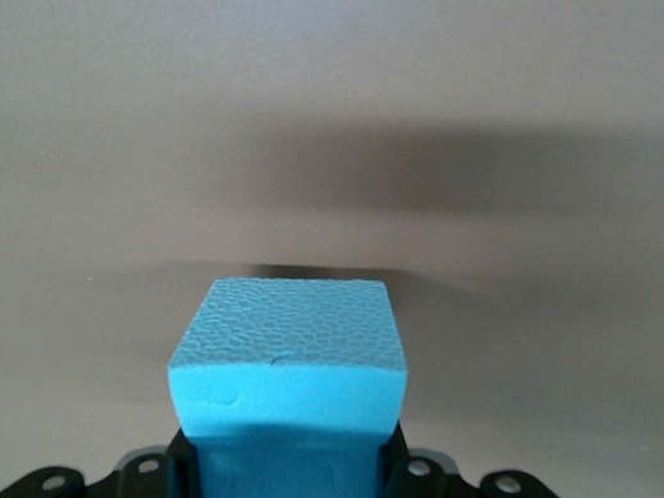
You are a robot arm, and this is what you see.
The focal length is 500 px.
[request] distance camera pixel (x=69, y=162)
Roughly is fine.
[reply] about 19 cm
[request] ok so pixel (x=41, y=454) and pixel (x=636, y=136), which one is further away from the camera in this shot
[reply] pixel (x=41, y=454)
[request] Where along the depth axis is pixel (x=454, y=330), counting from the camera? Roughly is fine.
[reply] about 21 cm
[request] Along the viewing direction, how far away is pixel (x=288, y=474)? Roughly is fine.
[reply] about 13 cm
[request] Determine the distance from pixel (x=636, y=136) to pixel (x=66, y=234). Roughly is fine.
[reply] about 23 cm
[request] How far is pixel (x=66, y=234) from where the picture was taken? Roughly is fine.
[reply] about 21 cm
[request] What's the camera depth reading for pixel (x=181, y=129)? Roughly is fine.
[reply] about 19 cm
